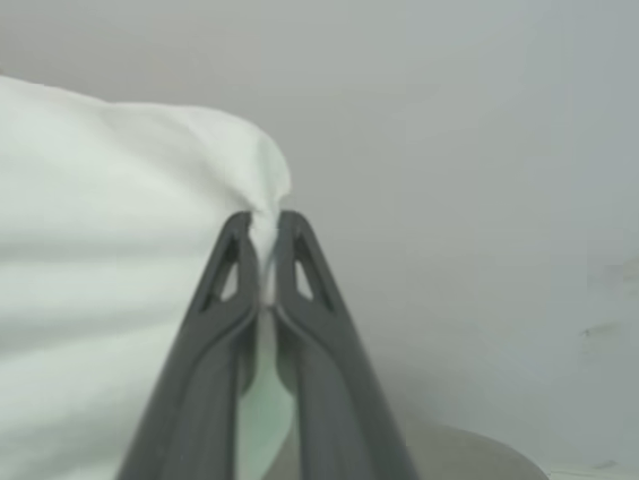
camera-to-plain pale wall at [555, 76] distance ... 450 millimetres
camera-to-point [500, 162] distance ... 496 millimetres
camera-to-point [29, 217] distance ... 134 millimetres
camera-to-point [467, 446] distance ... 531 millimetres
